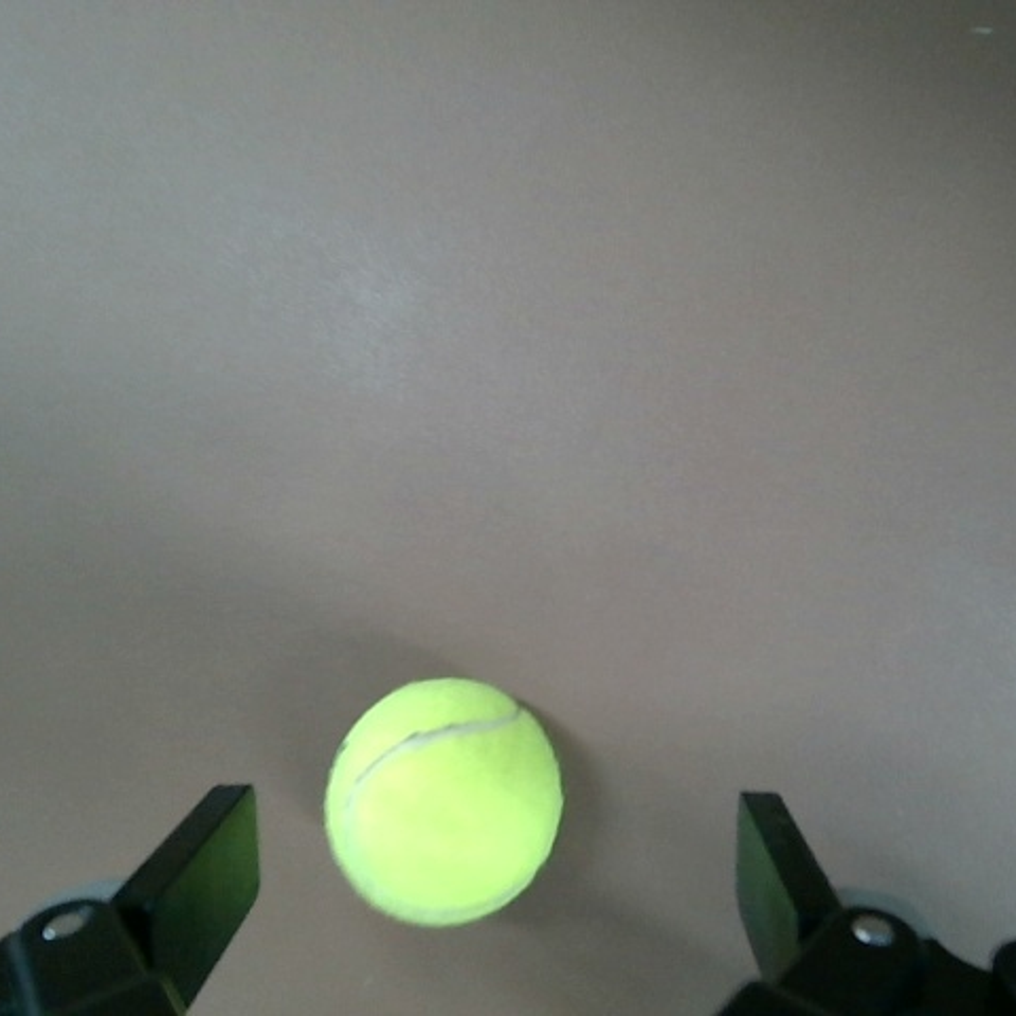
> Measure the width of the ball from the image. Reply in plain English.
About 0.067 m.
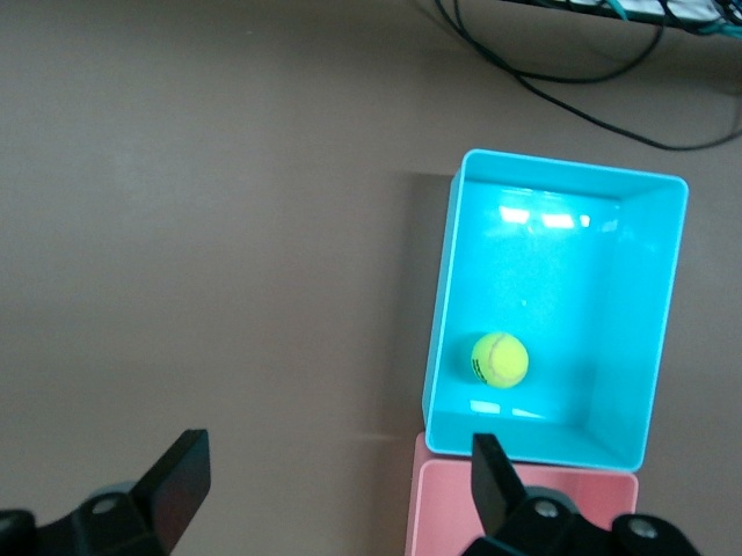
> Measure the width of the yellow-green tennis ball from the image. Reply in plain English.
About 0.066 m.
